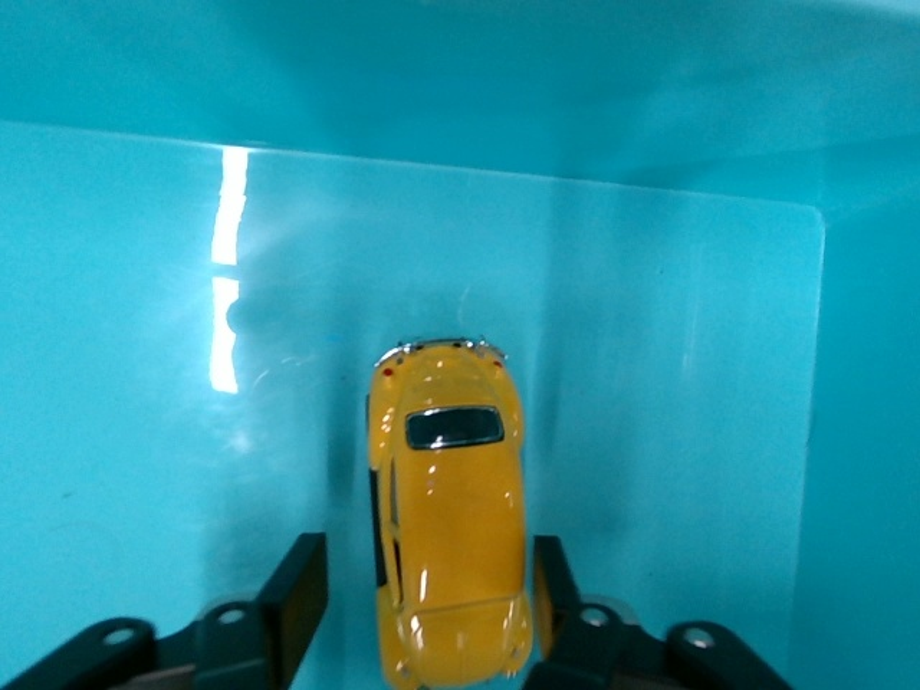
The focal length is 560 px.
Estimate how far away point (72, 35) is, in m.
0.110
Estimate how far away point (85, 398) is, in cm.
15.8
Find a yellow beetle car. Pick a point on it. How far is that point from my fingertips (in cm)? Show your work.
Where the fingertips would meet: pixel (429, 561), depth ≈ 16.4 cm
Yellow beetle car: pixel (444, 519), depth ≈ 13.9 cm
Forward = object depth - fingertip depth = 13.9 - 16.4 = -2.5 cm
Right of the fingertips ≈ 0.5 cm
Down from the fingertips ≈ -2.0 cm
Straight-line distance = sqrt(forward^2 + right^2 + down^2) = sqrt((-2.5)^2 + 0.5^2 + (-2.0)^2) = 3.2 cm
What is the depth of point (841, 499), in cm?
19.7
